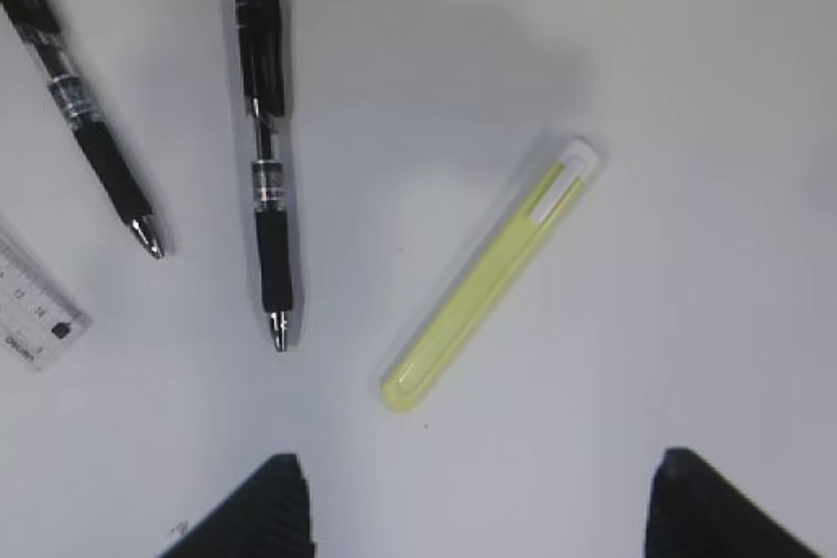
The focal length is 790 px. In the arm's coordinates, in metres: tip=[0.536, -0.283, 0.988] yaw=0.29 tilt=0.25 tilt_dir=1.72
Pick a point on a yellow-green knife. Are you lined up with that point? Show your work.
Yellow-green knife: pixel (491, 273)
Spot straight below the gripper: (449, 286)
Error right in the image ≈ 0.016 m
Error up in the image ≈ 0.006 m
Image right, in the arm's axes = (cos(yaw), sin(yaw)) = (cos(0.29), sin(0.29)) = (0.958, 0.286)
Image up, in the arm's axes = (-sin(yaw), cos(yaw)) = (-0.286, 0.958)
Move = error right · image right + error up · image up = 0.016 · (0.958, 0.286) + 0.006 · (-0.286, 0.958) = (0.014, 0.010) m
New position = tip + move = (0.536, -0.283) + (0.014, 0.010) = (0.550, -0.273) m
Length of the move = √(0.014² + 0.010²) = 0.017 m
Lined up (within 0.02 m)? 0.017 < 0.02, so yes
